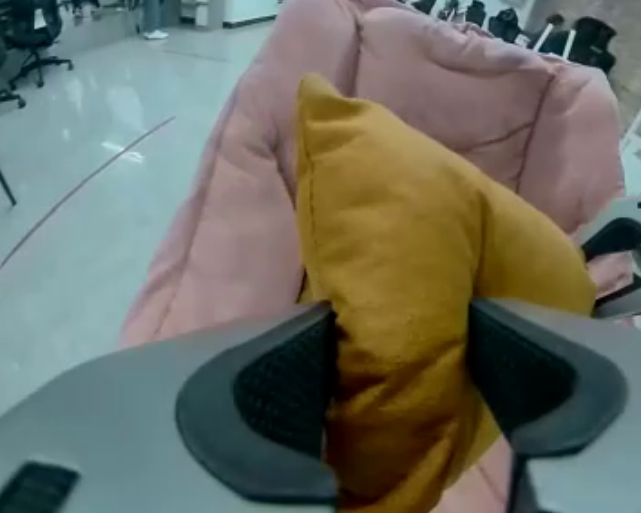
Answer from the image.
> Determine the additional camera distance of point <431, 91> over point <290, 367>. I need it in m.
0.264 metres
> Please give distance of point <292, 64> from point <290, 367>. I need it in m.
0.371 metres
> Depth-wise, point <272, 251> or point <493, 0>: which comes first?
Point <272, 251>
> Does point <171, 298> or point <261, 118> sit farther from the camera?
Point <261, 118>
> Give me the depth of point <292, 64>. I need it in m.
0.316 metres
